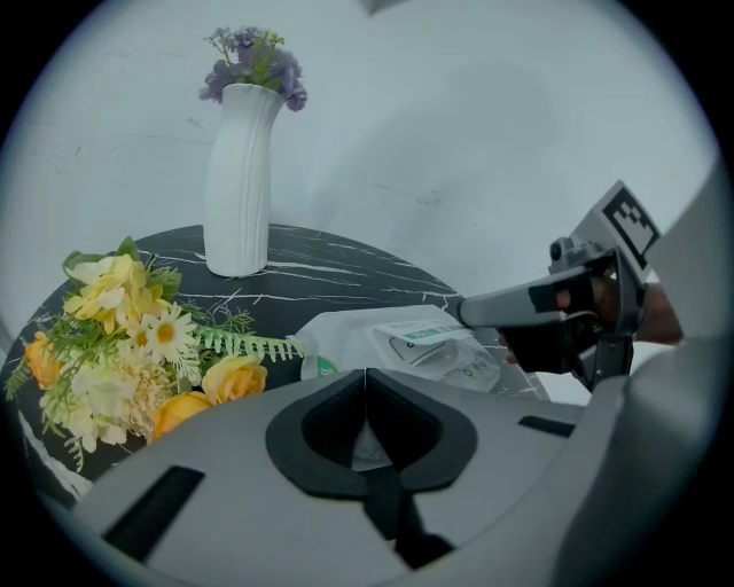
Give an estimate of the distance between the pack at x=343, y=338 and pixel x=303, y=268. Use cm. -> Around 19.7 cm
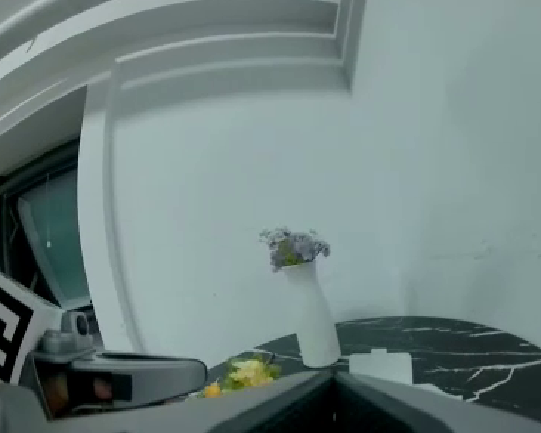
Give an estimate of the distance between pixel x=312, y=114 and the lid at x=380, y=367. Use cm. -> Around 86.7 cm
